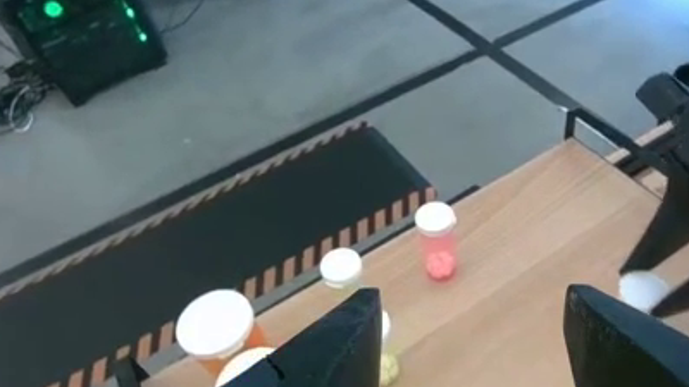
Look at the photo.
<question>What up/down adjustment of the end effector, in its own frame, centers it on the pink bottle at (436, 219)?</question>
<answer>down 7.6 cm</answer>
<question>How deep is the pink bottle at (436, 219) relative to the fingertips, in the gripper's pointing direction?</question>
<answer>25.9 cm</answer>
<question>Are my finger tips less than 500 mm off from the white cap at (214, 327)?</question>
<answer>yes</answer>
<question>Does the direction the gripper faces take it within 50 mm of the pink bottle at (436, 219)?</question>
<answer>no</answer>
